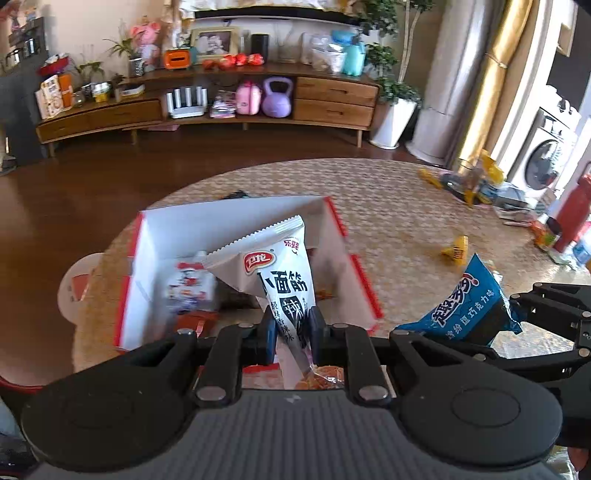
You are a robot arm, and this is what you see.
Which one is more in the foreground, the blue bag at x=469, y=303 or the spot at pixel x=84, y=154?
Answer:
the blue bag at x=469, y=303
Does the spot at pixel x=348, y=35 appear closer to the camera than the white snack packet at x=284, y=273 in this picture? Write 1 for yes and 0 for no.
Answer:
0
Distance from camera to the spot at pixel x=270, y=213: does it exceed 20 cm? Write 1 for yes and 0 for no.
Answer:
1
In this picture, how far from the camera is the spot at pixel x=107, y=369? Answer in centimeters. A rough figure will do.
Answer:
6 cm
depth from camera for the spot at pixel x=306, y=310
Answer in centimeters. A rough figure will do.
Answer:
15 cm
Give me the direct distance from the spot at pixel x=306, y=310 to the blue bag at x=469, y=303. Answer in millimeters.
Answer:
104 mm
